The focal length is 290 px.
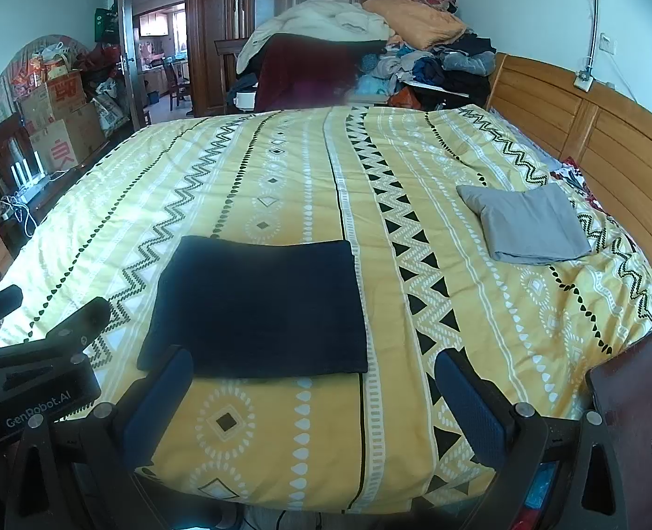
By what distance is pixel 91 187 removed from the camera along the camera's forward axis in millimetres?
677

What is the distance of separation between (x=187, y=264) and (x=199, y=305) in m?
0.091

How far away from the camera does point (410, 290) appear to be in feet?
1.540

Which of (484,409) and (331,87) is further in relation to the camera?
(331,87)

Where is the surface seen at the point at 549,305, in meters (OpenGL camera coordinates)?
(0.442, -0.079, -0.436)

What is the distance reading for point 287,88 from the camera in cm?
140.7

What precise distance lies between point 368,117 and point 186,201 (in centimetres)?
95.1

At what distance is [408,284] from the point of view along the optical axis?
480 millimetres

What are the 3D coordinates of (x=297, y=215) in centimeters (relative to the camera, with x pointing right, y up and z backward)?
(-6.1, 10.9, -61.8)

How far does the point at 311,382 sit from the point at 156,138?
46.08 inches

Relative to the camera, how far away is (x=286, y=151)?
2.844 ft

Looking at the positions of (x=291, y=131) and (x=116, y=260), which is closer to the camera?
(x=116, y=260)

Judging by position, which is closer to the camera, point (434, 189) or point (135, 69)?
point (434, 189)

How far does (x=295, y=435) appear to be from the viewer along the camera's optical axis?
0.292 meters

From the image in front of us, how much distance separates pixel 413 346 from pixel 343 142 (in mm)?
810

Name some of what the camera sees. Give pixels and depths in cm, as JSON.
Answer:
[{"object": "grey folded cloth", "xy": [527, 226], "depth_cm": 58.3}]

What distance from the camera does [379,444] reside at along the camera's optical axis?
0.288m

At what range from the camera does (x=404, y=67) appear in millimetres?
1295
